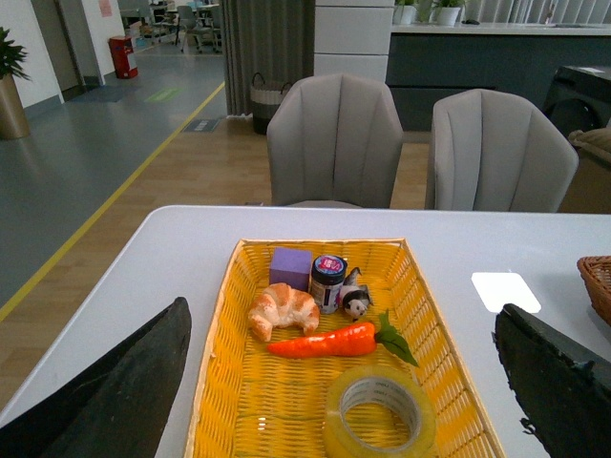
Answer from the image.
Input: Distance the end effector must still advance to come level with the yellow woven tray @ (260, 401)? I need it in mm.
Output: 201
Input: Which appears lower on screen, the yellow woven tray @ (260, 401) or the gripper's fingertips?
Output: the yellow woven tray @ (260, 401)
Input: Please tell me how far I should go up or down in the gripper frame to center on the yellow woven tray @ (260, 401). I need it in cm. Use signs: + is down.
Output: 31.1
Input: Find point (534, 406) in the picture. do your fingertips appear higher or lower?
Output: higher
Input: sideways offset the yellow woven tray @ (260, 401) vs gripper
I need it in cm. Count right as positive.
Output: -5.9
